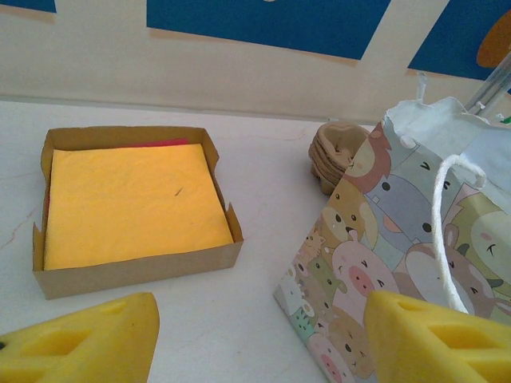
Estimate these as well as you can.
Suppose a robot must pull the animal-print gift bag @ (368, 243), not push it, so it ends up further off-centre in the image. Which side of the animal-print gift bag @ (368, 243) should the gripper hold, left or right?
right
Pulling the brown cardboard box @ (65, 282) toward the side edge of the photo it's closest to: left or right?
left
